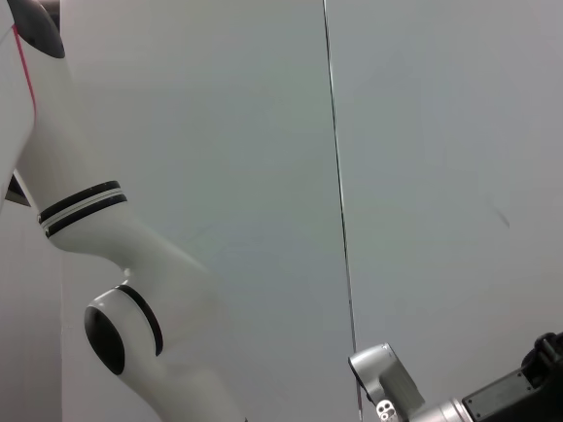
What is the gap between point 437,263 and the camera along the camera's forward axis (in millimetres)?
858

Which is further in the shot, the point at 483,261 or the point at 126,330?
the point at 483,261

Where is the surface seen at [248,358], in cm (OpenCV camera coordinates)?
(-4.8, 21.3, 85.4)

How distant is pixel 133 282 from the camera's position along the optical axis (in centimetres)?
49.5

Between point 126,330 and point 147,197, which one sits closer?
point 126,330

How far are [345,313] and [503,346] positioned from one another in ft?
0.742

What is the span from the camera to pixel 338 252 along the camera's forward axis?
2.857 ft

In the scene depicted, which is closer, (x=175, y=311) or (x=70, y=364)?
(x=175, y=311)

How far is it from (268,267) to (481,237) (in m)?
0.316

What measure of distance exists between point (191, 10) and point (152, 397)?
0.643 metres

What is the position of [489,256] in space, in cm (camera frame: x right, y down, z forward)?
(30.3, 6.6, 85.3)

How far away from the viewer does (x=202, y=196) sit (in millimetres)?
894

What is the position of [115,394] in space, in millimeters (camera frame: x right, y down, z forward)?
(-237, 262, 856)

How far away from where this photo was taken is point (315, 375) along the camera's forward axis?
0.847m

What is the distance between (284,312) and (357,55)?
409 millimetres

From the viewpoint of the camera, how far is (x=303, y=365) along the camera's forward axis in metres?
0.850

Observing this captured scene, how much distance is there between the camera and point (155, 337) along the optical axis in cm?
49.5

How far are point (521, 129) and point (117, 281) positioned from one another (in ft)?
2.105

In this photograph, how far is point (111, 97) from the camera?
92.1 centimetres

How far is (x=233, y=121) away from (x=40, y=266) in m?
0.877

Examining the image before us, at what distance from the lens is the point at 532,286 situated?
2.759 feet
